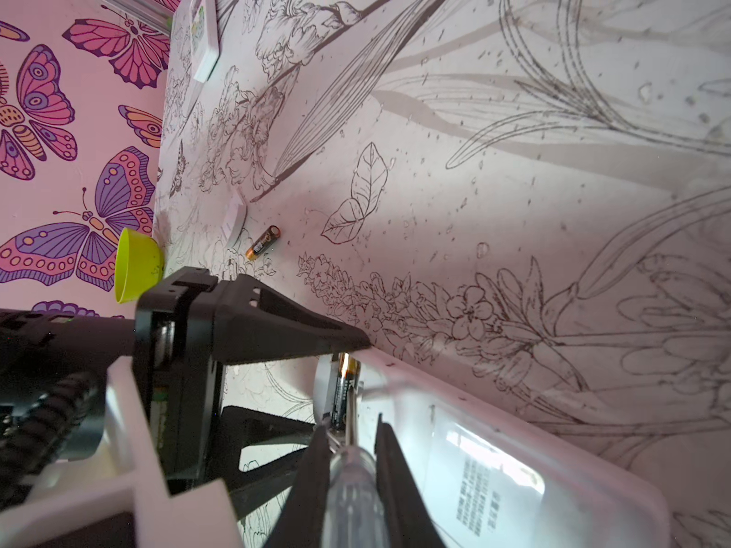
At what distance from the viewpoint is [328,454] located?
0.264ft

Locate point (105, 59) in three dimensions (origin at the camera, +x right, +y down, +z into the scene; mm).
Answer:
(-485, -374, 544)

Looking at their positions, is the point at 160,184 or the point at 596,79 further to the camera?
the point at 160,184

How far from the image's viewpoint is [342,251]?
0.651 ft

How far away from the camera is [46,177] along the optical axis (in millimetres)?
496

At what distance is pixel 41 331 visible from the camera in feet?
0.41

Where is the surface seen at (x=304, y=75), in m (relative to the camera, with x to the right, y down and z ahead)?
(-0.049, -0.148, 0.240)

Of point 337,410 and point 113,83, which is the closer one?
point 337,410

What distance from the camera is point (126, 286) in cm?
43.6

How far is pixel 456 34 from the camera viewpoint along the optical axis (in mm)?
152

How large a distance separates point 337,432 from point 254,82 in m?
0.31

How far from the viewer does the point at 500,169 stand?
13.4 cm

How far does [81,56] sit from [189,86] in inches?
10.41

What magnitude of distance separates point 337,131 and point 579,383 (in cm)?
18.5

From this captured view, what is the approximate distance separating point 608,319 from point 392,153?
4.84 inches

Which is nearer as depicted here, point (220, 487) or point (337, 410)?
point (220, 487)

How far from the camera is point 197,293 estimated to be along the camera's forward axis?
138 mm

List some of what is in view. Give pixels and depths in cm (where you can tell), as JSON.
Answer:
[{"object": "clear-handled screwdriver", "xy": [350, 493]}, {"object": "lime-green bowl", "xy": [140, 266], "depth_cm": 44.5}]
